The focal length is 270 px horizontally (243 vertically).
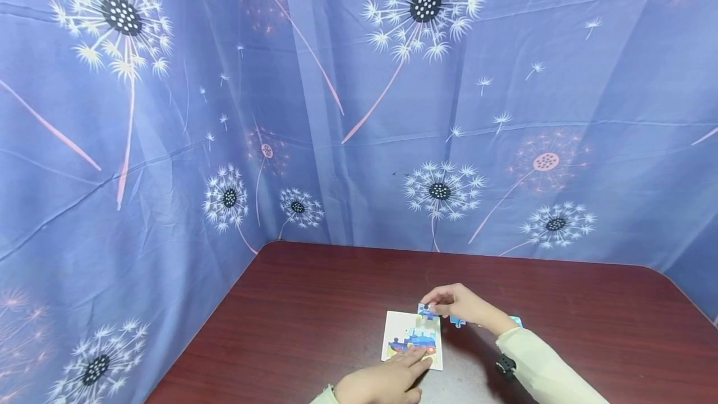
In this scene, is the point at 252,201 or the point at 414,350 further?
the point at 252,201

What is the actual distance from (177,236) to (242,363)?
298mm

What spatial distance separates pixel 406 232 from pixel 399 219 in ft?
0.171

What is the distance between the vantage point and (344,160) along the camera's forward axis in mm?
601

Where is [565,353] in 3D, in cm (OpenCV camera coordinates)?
(37.0, 29.8, 47.0)

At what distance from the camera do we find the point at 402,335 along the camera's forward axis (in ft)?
1.741

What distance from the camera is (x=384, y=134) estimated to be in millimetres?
543

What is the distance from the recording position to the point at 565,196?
554 mm

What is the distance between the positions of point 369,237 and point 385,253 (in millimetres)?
68

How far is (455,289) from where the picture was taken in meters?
0.495

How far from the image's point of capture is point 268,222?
2.633 ft

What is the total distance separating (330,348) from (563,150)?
615 mm

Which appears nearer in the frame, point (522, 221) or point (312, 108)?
point (312, 108)

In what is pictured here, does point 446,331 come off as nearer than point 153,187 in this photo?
No

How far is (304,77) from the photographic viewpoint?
504 mm

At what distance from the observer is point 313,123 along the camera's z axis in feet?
1.829

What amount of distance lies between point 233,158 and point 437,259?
595 millimetres

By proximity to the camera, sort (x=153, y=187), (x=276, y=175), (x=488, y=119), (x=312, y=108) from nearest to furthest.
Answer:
(x=153, y=187)
(x=488, y=119)
(x=312, y=108)
(x=276, y=175)

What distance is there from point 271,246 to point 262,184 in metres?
0.222

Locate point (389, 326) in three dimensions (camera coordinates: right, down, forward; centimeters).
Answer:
(7.1, 28.6, 55.1)

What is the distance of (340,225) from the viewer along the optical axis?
73.7cm

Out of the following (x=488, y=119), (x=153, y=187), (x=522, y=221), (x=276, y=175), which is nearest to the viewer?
(x=153, y=187)

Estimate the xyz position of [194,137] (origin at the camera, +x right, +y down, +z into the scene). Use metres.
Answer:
(-0.300, -0.133, 0.497)
